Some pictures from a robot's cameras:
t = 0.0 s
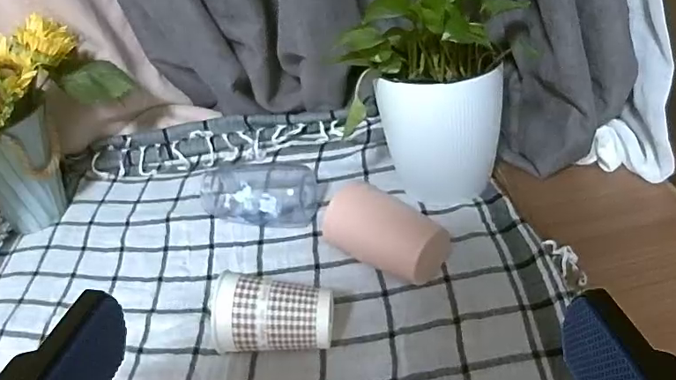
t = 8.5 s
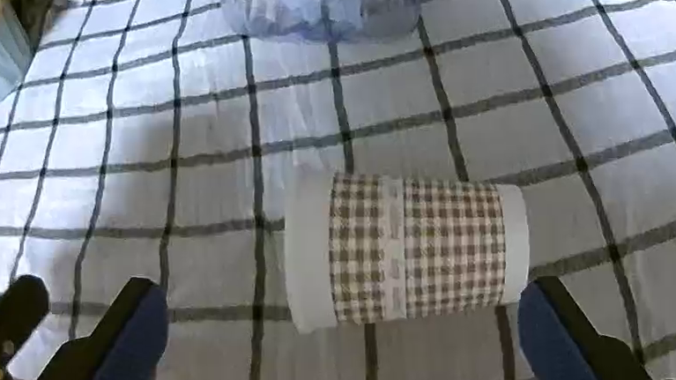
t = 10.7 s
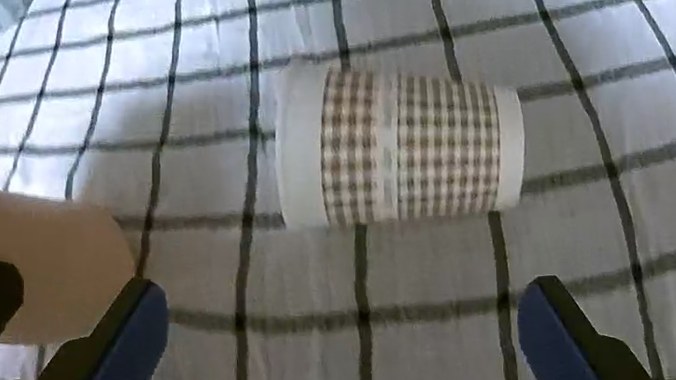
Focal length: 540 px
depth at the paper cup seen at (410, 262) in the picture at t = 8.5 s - 197mm
